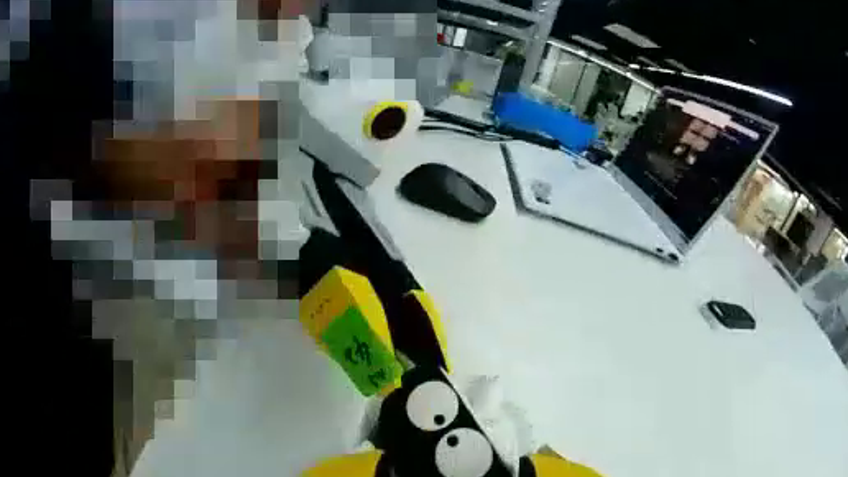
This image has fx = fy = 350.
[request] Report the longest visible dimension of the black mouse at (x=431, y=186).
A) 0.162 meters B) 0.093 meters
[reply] B
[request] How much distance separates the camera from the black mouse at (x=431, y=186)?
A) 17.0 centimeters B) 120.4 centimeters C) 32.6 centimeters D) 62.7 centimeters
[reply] C
